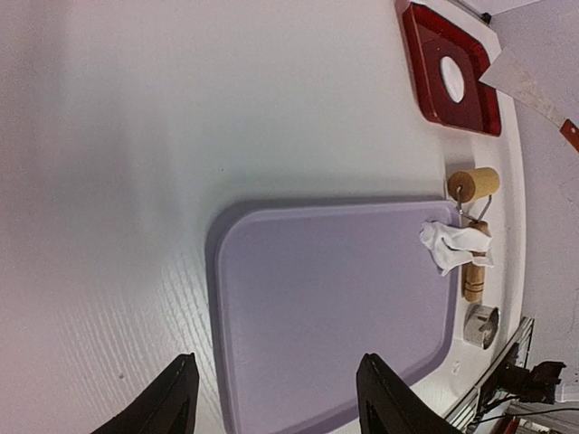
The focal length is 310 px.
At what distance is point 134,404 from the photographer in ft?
0.195

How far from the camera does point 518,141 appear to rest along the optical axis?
1.704ft

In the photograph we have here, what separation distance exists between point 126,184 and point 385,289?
0.249m

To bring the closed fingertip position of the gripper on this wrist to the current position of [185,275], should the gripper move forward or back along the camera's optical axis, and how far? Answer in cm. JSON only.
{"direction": "forward", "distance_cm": 10.1}

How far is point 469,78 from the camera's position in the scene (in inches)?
15.47

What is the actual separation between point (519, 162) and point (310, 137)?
0.559 metres

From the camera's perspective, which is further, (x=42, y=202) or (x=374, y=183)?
(x=374, y=183)

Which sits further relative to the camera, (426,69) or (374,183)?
(426,69)

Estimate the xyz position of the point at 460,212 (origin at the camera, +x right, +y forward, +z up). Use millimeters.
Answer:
(218, 334, -1)

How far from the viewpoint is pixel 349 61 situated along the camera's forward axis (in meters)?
0.265

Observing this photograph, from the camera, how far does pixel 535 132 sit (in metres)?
0.507

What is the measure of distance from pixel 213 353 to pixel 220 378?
24 millimetres

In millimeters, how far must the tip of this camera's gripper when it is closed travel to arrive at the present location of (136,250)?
129

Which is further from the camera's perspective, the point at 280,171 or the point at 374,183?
the point at 374,183

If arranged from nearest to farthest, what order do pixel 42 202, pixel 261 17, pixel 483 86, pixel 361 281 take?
pixel 42 202 → pixel 261 17 → pixel 361 281 → pixel 483 86

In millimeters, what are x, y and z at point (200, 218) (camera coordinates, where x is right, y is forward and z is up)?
(-54, 200, -5)

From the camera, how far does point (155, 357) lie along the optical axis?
0.602 ft

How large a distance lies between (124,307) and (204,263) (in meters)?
0.063

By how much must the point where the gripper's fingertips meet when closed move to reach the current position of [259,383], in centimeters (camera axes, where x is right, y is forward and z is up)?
(-1.9, 12.7, -8.6)

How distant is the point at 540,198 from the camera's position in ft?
1.720

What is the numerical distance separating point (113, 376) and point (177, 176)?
145 millimetres

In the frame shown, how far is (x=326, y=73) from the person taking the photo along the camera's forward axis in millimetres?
251

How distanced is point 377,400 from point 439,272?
315 mm

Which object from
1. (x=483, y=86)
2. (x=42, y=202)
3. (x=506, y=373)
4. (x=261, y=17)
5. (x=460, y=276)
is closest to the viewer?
(x=42, y=202)

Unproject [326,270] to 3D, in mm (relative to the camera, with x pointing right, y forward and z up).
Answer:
(37, 250, -49)

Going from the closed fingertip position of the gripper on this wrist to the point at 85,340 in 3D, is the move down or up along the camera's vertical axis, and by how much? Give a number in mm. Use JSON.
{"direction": "down", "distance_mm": 32}

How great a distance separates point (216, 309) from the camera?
0.206 m
